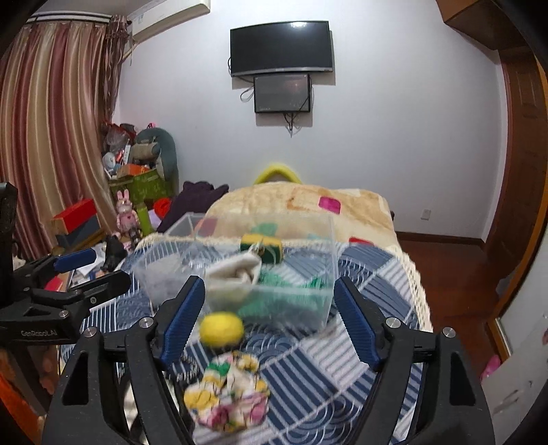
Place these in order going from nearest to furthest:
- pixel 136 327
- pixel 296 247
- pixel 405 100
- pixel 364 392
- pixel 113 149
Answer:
1. pixel 136 327
2. pixel 364 392
3. pixel 296 247
4. pixel 405 100
5. pixel 113 149

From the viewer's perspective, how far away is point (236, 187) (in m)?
1.71

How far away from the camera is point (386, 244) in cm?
59.7

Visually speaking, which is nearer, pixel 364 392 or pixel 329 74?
pixel 364 392

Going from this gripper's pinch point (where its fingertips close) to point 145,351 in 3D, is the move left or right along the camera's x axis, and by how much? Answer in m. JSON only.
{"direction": "left", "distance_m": 0.043}

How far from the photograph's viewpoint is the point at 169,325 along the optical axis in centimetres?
6.9

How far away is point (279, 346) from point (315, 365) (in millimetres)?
45

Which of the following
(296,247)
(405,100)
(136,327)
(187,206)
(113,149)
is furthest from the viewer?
(113,149)

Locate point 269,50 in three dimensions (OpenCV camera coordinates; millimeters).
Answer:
(10, -1230, 1089)

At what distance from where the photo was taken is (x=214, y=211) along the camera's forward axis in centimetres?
77.8

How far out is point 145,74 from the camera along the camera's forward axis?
4.398 feet

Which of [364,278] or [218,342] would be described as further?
[364,278]

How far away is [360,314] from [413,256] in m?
1.70

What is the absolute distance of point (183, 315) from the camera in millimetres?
79

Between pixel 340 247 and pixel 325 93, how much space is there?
1.34m

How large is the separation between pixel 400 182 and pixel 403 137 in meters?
0.35

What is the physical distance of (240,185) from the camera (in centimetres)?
170.0

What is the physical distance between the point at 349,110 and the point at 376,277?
1385mm

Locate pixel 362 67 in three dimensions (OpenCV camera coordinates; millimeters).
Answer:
(657, -1111, 1055)

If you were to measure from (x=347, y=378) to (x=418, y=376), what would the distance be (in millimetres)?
79

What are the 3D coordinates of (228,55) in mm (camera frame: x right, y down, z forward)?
(-304, -1305, 1201)

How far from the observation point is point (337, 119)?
4.231ft

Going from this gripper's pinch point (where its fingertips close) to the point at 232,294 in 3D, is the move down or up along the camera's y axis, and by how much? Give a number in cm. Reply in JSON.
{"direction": "down", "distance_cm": 3.4}

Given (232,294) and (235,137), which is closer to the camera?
(232,294)

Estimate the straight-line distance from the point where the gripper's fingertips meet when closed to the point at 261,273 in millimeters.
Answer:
152

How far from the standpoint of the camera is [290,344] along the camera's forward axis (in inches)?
8.09

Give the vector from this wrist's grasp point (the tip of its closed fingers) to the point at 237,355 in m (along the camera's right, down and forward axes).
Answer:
(-0.032, 0.093, 0.055)
